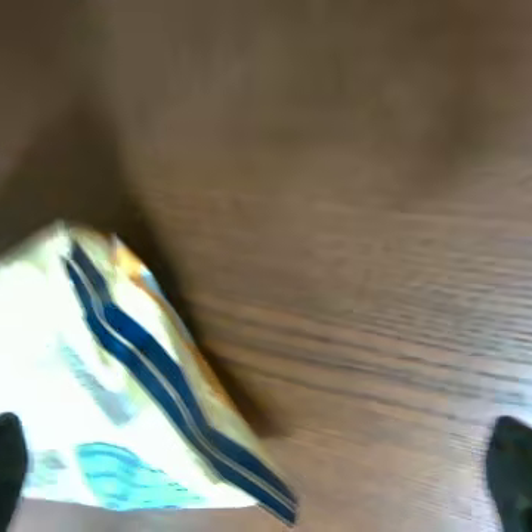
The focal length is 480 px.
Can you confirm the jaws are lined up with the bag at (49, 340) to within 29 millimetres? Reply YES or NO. NO.
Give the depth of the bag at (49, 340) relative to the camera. 161 millimetres.
